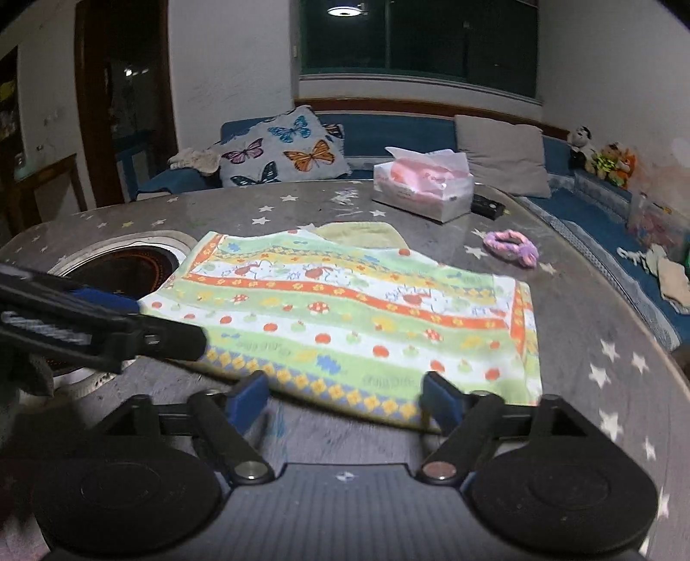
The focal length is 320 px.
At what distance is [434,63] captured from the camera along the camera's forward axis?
6.601 ft

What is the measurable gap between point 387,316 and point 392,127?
1.74 m

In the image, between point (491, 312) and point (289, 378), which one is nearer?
point (289, 378)

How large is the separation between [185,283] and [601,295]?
0.42 metres

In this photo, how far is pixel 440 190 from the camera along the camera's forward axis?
369 mm

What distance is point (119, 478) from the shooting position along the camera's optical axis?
4.1cm

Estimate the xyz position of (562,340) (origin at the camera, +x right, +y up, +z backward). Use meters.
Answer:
(0.177, -0.033, -0.217)

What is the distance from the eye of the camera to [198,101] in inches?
62.16

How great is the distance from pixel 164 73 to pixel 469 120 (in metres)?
1.93

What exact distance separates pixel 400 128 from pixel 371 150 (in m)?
0.21

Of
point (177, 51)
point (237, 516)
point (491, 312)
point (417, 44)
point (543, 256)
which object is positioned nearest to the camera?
point (237, 516)

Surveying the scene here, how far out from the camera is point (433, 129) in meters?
1.62

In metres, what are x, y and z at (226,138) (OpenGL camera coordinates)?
(-0.651, 0.879, -1.497)

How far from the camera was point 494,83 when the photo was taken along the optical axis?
2052 millimetres

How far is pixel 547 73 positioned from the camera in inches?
70.03

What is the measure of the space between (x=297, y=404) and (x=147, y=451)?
133mm

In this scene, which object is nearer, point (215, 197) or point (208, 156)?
point (215, 197)

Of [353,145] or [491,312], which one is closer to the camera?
[491,312]

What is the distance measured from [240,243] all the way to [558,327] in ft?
1.02

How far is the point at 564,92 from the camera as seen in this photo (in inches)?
65.62

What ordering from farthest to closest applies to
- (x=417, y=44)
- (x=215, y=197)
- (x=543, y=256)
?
1. (x=417, y=44)
2. (x=215, y=197)
3. (x=543, y=256)

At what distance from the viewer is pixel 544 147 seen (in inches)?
60.63

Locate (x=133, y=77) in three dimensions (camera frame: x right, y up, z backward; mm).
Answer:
(-2646, 2775, -2570)
